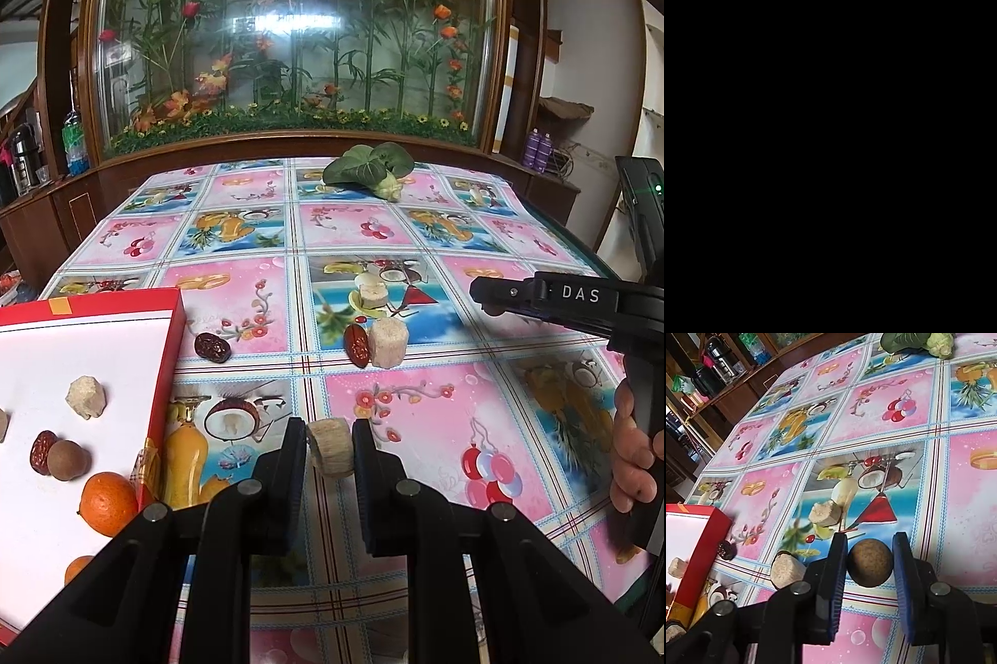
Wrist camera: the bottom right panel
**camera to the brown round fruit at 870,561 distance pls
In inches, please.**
About 4.5 inches from the camera.

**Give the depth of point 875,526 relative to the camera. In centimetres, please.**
Its depth is about 18.4 centimetres.

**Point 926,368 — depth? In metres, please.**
0.288 metres.

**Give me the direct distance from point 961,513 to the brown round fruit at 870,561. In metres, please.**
About 0.077 metres apart.

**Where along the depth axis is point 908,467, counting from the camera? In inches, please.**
That's 7.9 inches.

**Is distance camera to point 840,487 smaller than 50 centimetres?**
yes

